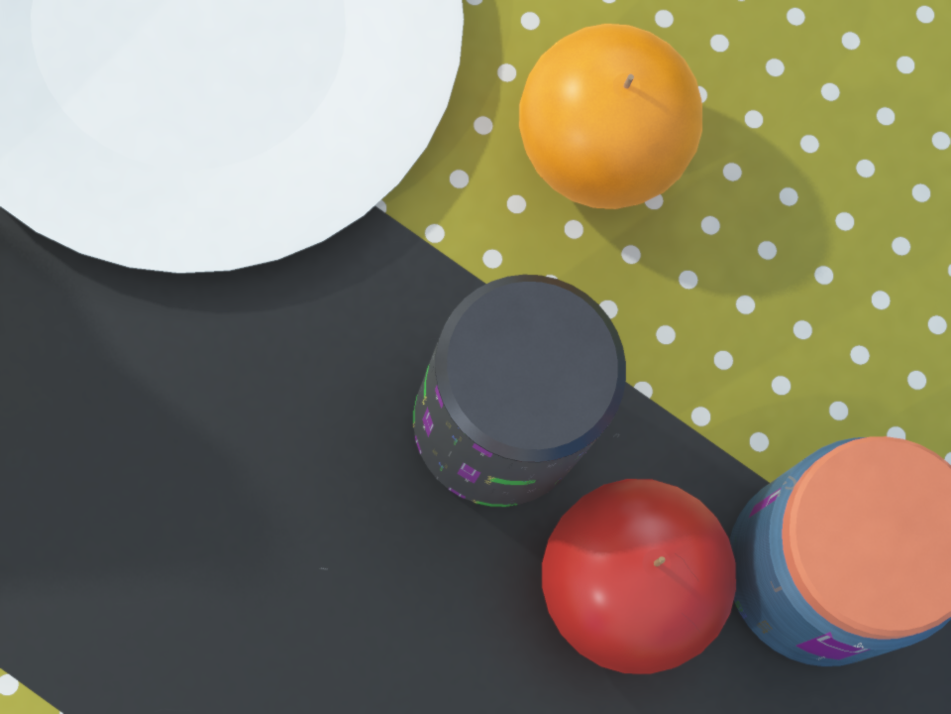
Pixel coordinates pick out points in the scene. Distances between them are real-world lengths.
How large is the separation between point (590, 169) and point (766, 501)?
157mm

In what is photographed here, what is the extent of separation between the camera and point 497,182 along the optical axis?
90.5cm

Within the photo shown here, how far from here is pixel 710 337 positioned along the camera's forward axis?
0.899 metres

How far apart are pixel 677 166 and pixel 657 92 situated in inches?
1.35

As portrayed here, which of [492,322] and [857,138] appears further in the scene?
[857,138]

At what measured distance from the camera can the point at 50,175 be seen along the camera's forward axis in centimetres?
86.9

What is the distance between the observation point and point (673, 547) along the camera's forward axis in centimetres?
80.0

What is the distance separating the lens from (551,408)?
2.523 feet

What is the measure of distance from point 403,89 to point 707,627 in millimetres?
272

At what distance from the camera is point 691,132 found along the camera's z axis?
33.83 inches

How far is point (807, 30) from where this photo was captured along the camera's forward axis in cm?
94.0

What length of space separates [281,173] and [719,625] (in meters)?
0.272

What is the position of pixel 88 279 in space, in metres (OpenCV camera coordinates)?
(-0.167, -0.034, 0.873)

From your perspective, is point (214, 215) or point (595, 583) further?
point (214, 215)

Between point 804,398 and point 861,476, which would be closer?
point 861,476

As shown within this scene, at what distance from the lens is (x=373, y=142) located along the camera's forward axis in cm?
88.8

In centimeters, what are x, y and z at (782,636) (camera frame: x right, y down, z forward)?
(12.7, 11.5, 83.5)
